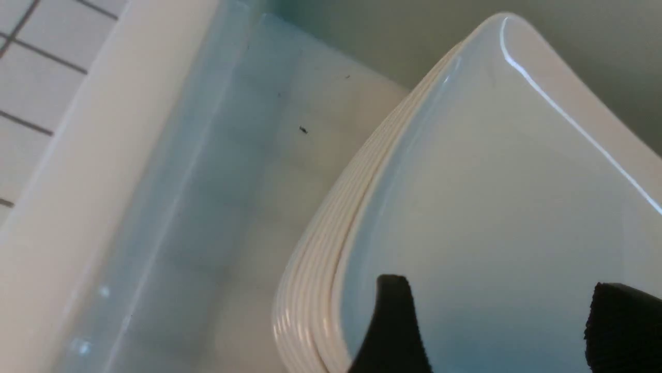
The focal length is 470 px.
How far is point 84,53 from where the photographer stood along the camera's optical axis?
10.03 inches

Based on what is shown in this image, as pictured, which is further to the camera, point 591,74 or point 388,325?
point 591,74

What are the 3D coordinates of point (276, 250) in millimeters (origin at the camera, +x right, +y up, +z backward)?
(-32, -33, -263)

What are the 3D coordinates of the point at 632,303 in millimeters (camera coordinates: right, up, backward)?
(65, -24, -102)

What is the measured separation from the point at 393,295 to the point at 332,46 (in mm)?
259

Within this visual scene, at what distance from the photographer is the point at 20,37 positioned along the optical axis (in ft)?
0.797

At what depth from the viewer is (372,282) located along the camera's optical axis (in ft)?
0.635

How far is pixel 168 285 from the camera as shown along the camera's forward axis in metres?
0.230

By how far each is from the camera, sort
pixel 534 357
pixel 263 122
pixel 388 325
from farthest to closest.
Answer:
pixel 263 122 > pixel 534 357 > pixel 388 325

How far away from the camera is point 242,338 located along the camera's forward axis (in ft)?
0.784

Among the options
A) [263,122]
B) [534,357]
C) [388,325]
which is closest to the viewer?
[388,325]

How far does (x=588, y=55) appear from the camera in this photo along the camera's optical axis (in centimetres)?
29.1

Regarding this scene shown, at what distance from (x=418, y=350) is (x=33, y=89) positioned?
23.9cm

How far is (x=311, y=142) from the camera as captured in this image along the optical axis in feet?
0.977

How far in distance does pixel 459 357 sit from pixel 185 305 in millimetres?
132

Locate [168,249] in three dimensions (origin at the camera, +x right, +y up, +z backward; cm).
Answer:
(-8.3, -2.9, -23.6)

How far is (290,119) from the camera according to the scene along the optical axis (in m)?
0.297

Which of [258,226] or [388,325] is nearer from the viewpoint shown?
[388,325]

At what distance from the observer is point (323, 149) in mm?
300

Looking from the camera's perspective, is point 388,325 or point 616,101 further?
point 616,101

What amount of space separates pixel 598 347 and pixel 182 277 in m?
0.185

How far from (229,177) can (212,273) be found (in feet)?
0.180

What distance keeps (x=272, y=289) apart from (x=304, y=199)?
58mm
